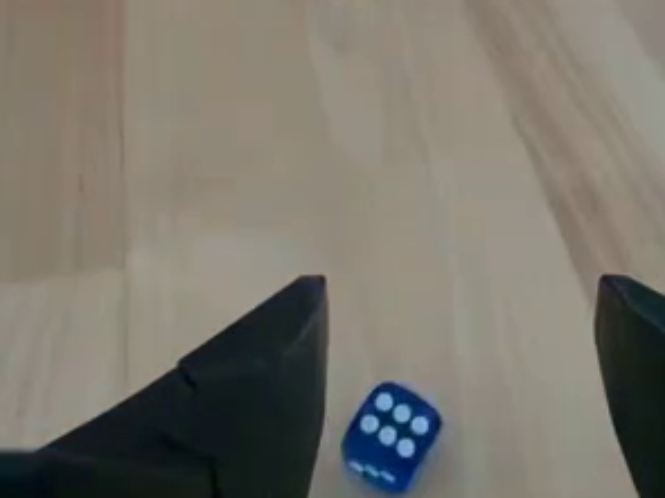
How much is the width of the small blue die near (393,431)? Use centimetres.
1.4
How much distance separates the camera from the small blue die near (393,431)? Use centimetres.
12.7
